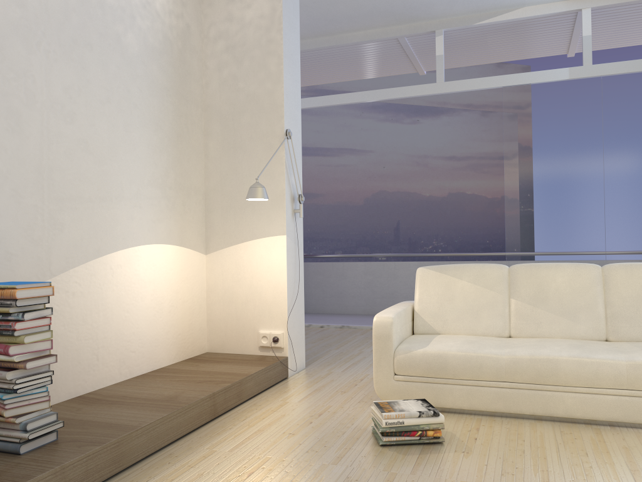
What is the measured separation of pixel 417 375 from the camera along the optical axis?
10.9 ft

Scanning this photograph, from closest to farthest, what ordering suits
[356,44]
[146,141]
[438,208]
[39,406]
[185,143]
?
[39,406] < [146,141] < [185,143] < [356,44] < [438,208]

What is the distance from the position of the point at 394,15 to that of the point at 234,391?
466 centimetres

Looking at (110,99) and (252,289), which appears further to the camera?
(252,289)

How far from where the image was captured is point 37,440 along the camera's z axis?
2348mm

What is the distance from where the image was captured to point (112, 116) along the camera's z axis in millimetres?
3493

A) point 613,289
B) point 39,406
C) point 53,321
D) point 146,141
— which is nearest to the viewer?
point 39,406

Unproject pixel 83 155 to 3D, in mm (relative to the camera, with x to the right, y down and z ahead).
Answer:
(-1391, -500, 3252)

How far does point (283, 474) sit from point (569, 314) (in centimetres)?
216

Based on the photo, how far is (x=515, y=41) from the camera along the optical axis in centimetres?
687

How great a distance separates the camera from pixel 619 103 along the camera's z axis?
5.80 metres

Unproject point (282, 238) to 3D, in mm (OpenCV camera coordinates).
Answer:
(-295, -22, 4256)

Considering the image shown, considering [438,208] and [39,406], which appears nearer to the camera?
[39,406]

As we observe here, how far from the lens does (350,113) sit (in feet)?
37.4

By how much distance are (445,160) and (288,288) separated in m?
8.69

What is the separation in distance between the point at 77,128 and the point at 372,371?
274 centimetres

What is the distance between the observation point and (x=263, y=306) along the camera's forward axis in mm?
4306

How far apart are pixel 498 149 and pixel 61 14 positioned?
11001 millimetres

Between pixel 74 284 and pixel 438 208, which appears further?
pixel 438 208

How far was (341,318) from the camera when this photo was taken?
7446 millimetres

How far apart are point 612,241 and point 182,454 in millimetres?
4964

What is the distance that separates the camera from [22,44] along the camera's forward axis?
2869mm

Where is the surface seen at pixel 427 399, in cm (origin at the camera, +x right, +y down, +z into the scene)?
(63, 94, 331)
